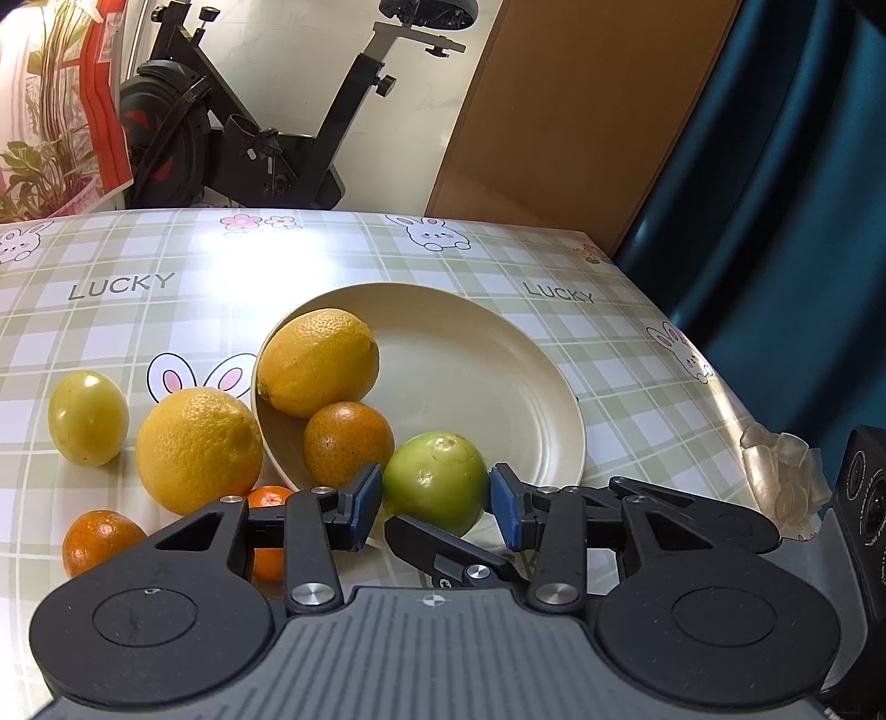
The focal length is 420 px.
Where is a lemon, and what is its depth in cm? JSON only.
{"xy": [319, 363], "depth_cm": 18.7}
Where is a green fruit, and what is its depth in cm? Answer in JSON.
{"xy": [434, 488], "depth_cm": 14.2}
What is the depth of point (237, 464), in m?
0.145
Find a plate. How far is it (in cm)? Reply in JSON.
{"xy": [499, 387], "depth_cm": 27.9}
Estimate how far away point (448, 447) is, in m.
0.152
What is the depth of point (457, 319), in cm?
29.4
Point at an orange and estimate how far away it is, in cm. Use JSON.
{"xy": [348, 443], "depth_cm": 17.4}
